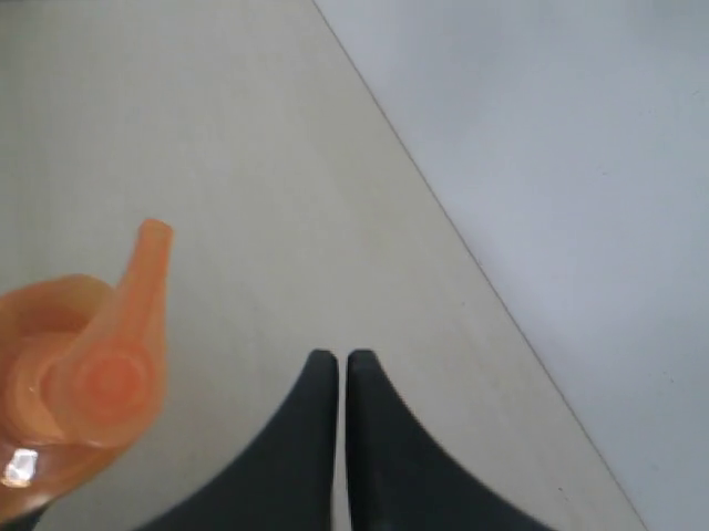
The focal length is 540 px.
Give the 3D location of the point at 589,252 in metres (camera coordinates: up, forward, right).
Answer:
(-0.007, 0.423, 0.182)

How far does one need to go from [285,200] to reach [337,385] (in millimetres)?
453

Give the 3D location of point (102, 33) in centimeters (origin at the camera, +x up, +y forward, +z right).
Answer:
(23.8, 62.4, -28.4)

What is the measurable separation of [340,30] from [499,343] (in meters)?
0.442

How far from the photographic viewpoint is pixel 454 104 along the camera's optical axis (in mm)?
530

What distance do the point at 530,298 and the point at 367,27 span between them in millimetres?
366

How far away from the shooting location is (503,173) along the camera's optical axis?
1.606 feet

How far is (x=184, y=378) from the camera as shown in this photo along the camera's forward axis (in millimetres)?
421

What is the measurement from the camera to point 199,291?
1.530ft

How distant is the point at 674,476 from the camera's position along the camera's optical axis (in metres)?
0.405

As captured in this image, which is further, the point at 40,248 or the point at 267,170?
the point at 267,170

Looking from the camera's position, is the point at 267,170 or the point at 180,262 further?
the point at 267,170

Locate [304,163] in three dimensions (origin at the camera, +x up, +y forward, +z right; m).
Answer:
(0.086, 0.582, -0.052)

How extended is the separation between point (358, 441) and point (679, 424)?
1.285ft

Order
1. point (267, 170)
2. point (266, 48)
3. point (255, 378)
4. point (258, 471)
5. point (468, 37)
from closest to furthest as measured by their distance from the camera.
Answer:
point (258, 471)
point (255, 378)
point (468, 37)
point (267, 170)
point (266, 48)

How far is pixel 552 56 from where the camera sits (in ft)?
1.353

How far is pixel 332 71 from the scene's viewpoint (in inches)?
26.93

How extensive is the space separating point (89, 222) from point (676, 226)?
0.455 m

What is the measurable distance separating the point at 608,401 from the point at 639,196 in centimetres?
17.6

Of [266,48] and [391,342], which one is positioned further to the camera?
[266,48]

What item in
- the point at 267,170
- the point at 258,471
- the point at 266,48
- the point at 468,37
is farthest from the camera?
the point at 266,48

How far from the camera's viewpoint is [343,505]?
15.51 inches

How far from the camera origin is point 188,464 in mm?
388
